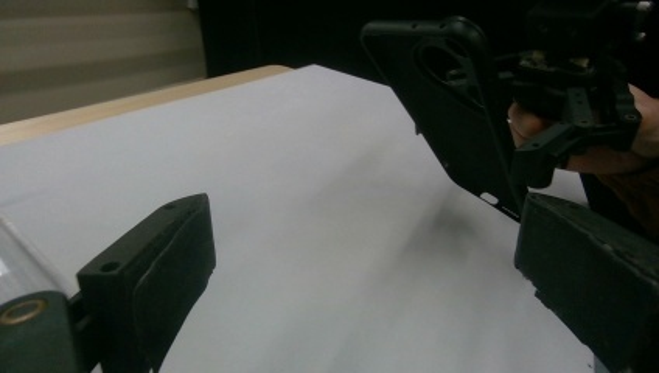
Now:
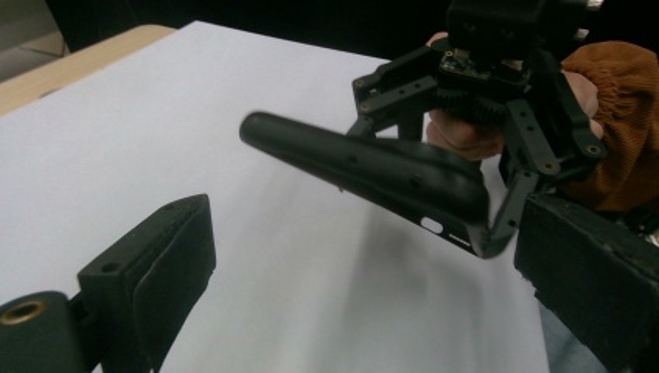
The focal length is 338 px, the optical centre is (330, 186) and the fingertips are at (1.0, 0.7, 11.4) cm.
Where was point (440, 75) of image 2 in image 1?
[517, 70]
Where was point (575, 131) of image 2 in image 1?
[619, 105]
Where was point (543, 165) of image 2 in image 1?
[579, 121]
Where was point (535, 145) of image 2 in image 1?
[579, 112]
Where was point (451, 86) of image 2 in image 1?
[525, 79]
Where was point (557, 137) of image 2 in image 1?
[606, 115]
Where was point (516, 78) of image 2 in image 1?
[578, 70]
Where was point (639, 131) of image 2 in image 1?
out of view
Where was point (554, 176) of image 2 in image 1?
[587, 129]
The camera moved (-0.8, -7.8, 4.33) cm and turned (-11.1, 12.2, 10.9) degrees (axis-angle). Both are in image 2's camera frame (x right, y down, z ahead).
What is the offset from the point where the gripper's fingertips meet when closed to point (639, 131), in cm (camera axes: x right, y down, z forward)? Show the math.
In image 1: out of view, so can't triangulate
Depth by eye ≈ 25.4 cm
Right of the camera ≈ 23.5 cm
Down from the camera ≈ -4.2 cm
From the fingertips = (right, down, depth) - fingertips = (23.5, -4.2, 25.4) - (1.0, 0.7, 11.4) = (22.5, -4.9, 14.0) cm
Is that point where the fingertips would close? no
